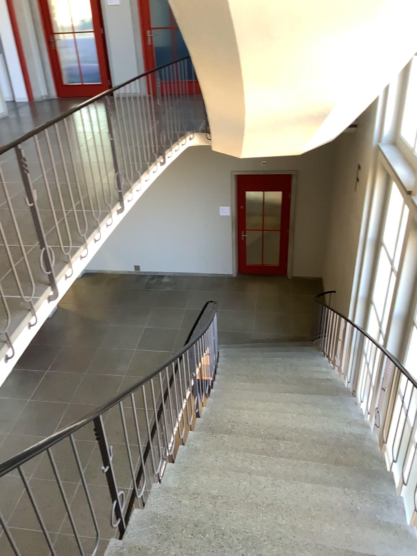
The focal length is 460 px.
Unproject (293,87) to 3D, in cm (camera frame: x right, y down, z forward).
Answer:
(63, -136, 340)

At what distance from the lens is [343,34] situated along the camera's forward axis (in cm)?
264

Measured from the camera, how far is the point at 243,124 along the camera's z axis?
4418 mm

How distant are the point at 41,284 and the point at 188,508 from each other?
1626 mm

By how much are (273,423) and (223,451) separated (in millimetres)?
793

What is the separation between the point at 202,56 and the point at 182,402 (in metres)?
2.61

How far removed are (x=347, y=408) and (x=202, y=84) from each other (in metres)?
3.47

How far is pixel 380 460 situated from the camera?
11.8ft

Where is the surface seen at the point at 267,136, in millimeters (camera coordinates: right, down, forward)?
(628, -1425, 4871)

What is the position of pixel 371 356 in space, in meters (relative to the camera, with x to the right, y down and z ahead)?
(1.54, 0.79, 4.35)

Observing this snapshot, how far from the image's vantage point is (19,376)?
8.60 feet

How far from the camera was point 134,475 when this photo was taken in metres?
2.68

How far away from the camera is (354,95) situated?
3695 millimetres

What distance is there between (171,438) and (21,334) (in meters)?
1.55

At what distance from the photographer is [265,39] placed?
8.84 ft

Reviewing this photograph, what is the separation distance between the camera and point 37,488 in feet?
5.59

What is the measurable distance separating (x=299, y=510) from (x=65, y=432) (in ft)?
5.59

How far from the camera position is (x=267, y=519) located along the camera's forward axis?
271cm
